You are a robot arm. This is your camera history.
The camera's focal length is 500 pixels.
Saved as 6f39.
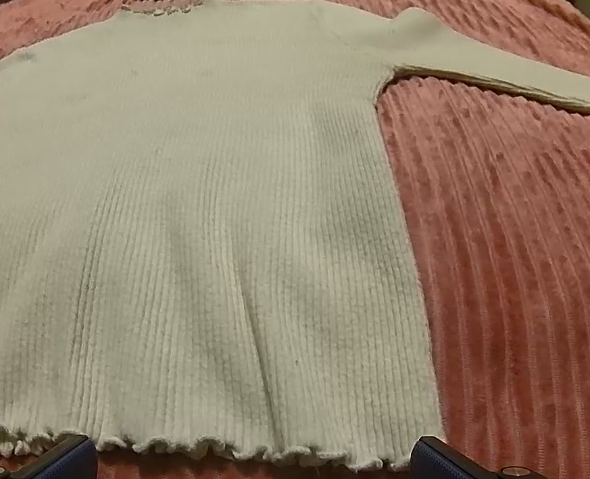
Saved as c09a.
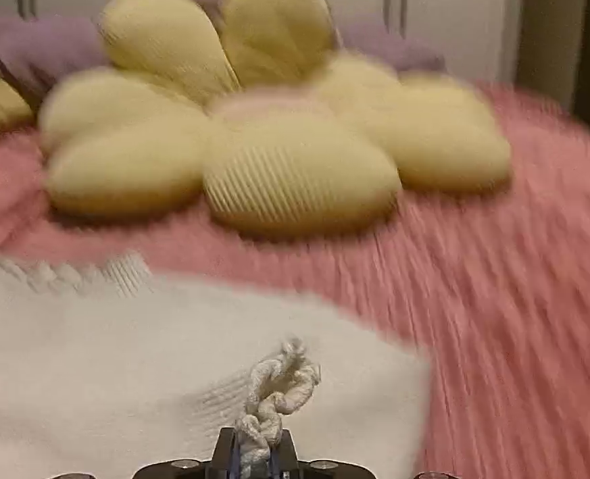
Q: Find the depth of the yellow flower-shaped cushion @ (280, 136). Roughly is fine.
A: 40 centimeters, roughly.
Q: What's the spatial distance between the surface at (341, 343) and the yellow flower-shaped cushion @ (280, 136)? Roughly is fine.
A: ~20 centimeters
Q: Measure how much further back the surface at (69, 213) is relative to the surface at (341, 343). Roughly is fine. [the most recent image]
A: Roughly 16 centimeters.
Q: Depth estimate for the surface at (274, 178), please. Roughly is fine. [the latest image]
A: 37 centimeters.
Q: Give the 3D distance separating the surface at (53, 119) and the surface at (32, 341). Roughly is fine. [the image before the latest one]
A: It's about 23 centimeters.
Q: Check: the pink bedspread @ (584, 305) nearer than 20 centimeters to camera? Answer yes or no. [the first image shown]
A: no
